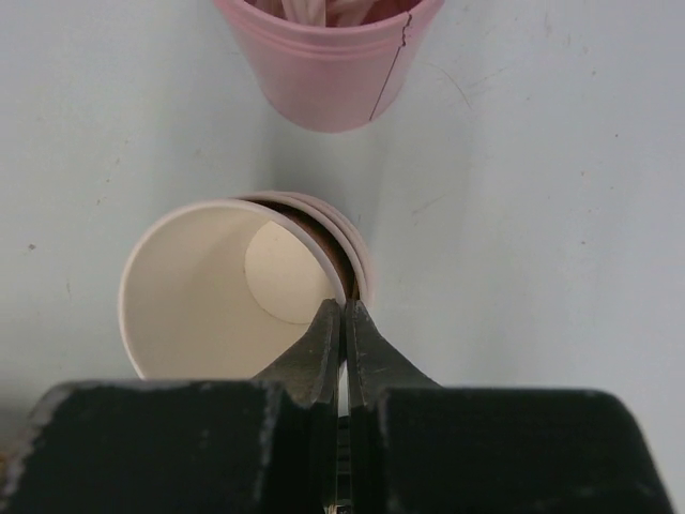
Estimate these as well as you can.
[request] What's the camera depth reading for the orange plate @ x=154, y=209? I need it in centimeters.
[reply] I can't spot any orange plate.
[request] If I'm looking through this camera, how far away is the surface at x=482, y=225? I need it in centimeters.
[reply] I'd say 29.2 centimeters.
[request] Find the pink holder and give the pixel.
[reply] x=332, y=64
